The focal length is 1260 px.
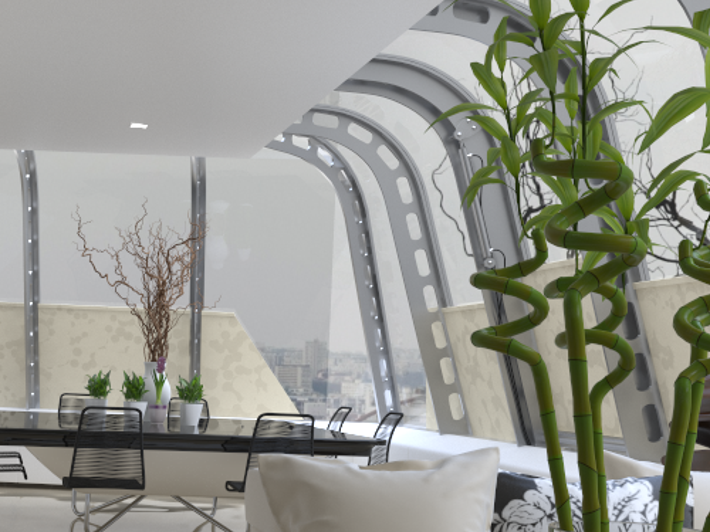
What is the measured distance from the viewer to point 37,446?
722 cm

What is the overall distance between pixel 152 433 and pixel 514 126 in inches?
233

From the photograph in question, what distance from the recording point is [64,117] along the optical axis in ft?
29.2

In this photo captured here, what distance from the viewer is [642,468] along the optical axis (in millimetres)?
3322

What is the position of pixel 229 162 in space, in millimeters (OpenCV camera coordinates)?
(-1136, -931, 11398)

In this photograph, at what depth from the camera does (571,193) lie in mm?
1747

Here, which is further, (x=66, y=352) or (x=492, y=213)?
(x=66, y=352)

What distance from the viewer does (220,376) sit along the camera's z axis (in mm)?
11855

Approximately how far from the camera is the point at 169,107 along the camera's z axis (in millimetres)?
8476

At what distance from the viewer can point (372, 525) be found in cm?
287

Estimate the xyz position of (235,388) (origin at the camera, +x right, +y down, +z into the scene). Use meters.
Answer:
(-1.14, 1.16, 11.88)

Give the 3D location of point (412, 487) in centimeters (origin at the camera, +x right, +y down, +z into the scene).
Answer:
(14, 52, 296)

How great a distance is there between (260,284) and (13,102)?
3.79m

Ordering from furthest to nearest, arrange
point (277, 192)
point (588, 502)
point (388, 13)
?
point (277, 192) → point (388, 13) → point (588, 502)

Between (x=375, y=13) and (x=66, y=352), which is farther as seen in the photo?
(x=66, y=352)

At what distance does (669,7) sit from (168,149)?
4851 millimetres

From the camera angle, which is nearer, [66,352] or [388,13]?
[388,13]

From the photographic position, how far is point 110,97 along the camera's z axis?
8227 mm

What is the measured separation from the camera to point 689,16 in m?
5.65

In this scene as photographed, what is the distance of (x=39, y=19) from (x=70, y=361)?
5.83 m

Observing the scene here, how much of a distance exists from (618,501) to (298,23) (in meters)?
3.92

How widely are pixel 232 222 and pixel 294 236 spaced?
59cm

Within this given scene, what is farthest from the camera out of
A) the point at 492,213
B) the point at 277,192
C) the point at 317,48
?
the point at 277,192
